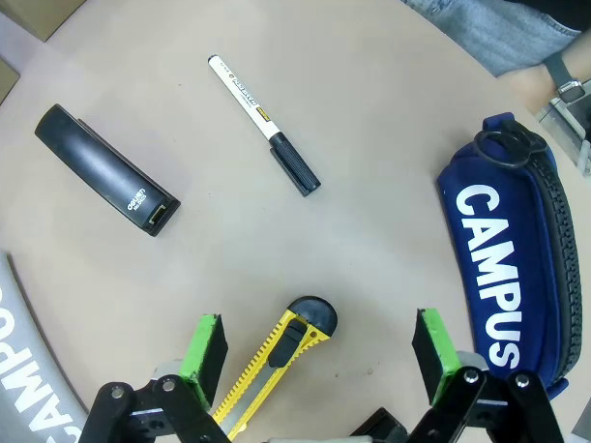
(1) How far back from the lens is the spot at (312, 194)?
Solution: ~10 inches
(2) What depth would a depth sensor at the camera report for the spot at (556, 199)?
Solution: ~7 inches
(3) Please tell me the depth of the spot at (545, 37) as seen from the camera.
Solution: ~10 inches
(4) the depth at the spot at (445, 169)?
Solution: ~10 inches
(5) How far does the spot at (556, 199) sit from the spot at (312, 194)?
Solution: ~7 inches
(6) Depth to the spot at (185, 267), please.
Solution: ~9 inches
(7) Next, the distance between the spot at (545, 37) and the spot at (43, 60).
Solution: ~20 inches
